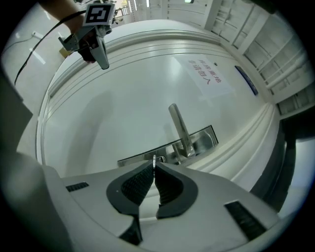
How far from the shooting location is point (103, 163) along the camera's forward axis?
8.12 inches

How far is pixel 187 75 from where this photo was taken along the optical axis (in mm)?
284

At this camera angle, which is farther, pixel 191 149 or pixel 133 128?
pixel 133 128

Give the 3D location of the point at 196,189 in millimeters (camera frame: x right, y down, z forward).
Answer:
(30, 50, 45)

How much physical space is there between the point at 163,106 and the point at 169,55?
33.9cm

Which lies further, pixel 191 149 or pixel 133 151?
pixel 133 151

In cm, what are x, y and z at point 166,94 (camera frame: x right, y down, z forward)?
(3.2, -11.5, 26.0)

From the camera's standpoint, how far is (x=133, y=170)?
76mm

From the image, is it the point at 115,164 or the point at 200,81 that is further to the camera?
the point at 200,81

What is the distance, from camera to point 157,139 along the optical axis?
22.6 cm

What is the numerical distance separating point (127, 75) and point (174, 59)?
0.845ft

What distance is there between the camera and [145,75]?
11.12 inches

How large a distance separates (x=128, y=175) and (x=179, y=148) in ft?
0.585

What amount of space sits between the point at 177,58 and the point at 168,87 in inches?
9.18

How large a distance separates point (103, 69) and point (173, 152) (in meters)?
0.340

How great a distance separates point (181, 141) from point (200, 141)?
98mm

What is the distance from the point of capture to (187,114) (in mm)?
243

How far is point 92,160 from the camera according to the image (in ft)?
0.676

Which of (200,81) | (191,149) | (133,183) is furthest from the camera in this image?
(200,81)

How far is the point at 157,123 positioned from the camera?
0.237 metres

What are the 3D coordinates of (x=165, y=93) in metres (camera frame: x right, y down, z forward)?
(0.028, -0.119, 0.261)

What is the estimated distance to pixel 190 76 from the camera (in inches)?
11.13

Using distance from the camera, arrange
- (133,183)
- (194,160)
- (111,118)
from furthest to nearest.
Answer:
1. (111,118)
2. (194,160)
3. (133,183)
